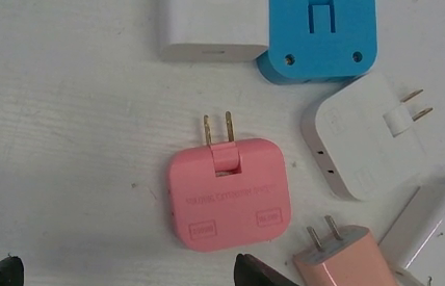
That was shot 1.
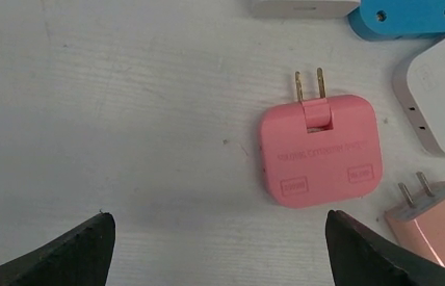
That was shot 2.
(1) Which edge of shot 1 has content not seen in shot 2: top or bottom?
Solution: top
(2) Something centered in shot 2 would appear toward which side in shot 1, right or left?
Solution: left
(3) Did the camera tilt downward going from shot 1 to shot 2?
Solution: yes
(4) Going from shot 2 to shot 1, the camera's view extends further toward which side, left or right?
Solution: right
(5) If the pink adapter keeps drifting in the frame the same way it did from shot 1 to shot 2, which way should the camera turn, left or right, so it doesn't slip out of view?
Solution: right
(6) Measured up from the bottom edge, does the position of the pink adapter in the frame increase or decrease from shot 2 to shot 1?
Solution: decrease
